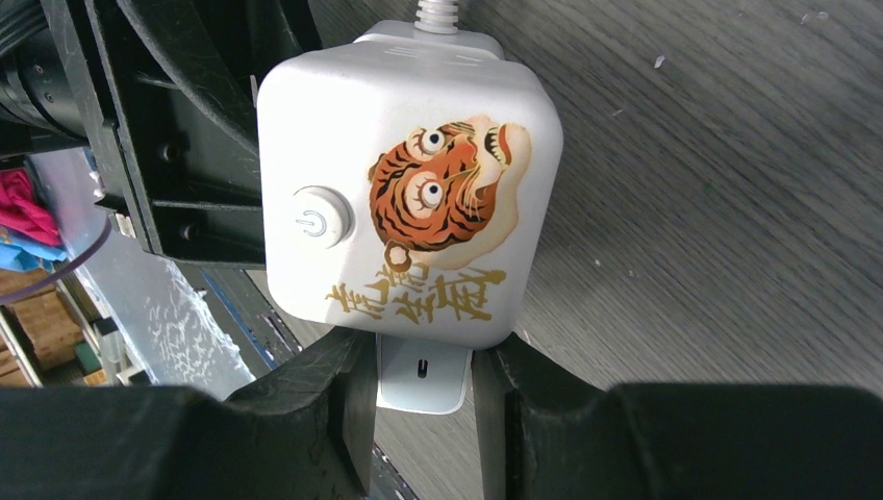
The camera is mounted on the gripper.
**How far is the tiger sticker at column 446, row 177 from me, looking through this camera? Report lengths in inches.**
It's roughly 3.2 in from the lens.

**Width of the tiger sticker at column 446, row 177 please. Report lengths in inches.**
It's about 1.1 in across.

